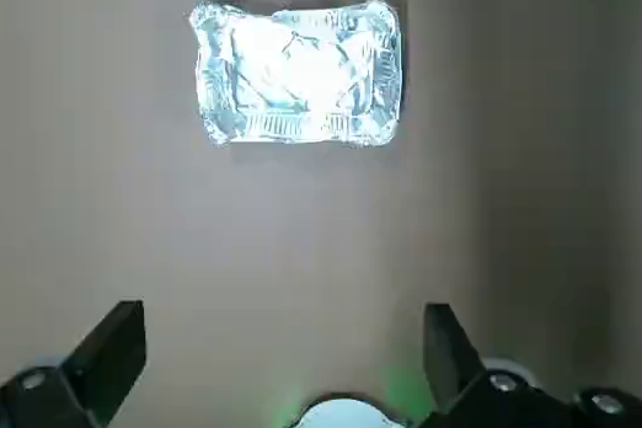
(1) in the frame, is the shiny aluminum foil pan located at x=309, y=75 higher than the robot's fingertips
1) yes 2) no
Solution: 1) yes
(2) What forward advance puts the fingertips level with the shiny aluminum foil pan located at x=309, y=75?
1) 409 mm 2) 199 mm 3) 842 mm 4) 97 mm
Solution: 1) 409 mm
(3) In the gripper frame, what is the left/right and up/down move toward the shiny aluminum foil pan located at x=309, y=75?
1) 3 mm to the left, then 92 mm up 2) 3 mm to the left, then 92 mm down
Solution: 1) 3 mm to the left, then 92 mm up
